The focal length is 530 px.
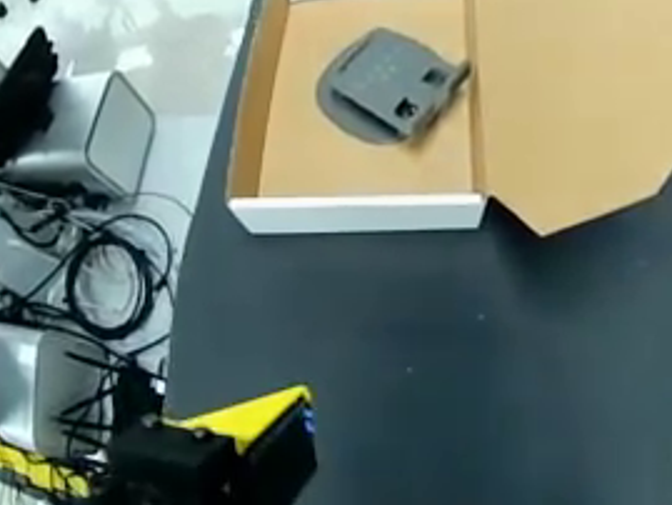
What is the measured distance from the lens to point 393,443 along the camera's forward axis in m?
0.276

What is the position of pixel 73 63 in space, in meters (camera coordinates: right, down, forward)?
(-0.936, -0.582, 1.550)

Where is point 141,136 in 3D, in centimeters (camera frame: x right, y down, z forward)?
(-46.6, -24.9, 114.5)

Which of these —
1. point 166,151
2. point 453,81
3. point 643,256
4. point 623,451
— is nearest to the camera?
point 623,451

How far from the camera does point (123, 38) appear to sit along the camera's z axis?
4.977 feet

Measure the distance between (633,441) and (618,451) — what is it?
0.034 ft

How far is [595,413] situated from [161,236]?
1000 mm

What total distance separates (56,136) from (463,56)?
3.163 ft

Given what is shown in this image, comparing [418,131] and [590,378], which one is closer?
[590,378]

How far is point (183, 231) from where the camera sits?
1.095 metres

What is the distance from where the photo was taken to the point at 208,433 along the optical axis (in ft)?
0.291

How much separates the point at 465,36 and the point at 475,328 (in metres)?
0.205

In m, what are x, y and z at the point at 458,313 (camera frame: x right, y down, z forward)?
(0.068, 0.035, 0.289)

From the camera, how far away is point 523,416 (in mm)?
264

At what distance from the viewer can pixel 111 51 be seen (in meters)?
1.514

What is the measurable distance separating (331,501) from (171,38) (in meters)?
1.494

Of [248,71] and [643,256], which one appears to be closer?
[643,256]

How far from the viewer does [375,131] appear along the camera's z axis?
0.330 meters

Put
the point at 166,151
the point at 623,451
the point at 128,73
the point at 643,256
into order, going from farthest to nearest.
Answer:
the point at 128,73 > the point at 166,151 > the point at 643,256 > the point at 623,451

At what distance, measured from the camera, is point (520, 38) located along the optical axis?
264 millimetres

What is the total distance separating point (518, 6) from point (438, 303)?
181 mm

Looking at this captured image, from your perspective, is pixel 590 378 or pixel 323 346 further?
pixel 323 346

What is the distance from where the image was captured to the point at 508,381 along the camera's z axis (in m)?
0.272
